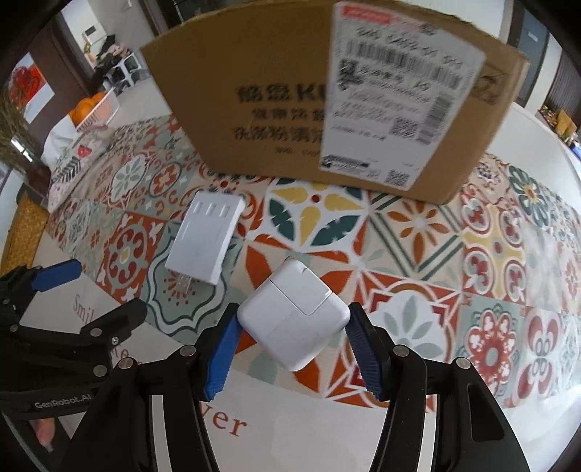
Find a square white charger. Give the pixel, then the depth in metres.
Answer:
[294, 312], 0.102 metres

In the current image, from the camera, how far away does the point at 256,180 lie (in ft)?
0.677

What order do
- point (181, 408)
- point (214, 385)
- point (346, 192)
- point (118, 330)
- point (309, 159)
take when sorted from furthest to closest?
point (346, 192) → point (309, 159) → point (118, 330) → point (214, 385) → point (181, 408)

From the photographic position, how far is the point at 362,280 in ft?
0.522

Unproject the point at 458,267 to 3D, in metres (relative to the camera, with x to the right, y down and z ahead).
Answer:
(0.138, 0.014, 0.150)

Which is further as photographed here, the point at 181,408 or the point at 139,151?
the point at 139,151

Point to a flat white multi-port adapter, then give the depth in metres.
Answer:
(206, 239), 0.171 metres

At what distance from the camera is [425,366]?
0.198 feet

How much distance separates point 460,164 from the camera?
116 millimetres

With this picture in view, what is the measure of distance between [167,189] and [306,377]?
238 mm

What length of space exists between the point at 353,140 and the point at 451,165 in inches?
2.90

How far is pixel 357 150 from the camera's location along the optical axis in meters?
0.141

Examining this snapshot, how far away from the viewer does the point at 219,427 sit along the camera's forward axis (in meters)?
0.129

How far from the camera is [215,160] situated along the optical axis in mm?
191

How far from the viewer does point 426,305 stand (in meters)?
0.144

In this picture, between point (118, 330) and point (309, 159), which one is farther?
point (309, 159)

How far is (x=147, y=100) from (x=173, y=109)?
45.1 centimetres

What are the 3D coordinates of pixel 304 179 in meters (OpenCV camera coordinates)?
(0.009, -0.062, 0.191)

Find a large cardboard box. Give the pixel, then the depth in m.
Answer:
[326, 94], 0.105 m

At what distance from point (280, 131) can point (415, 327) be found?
0.172 metres
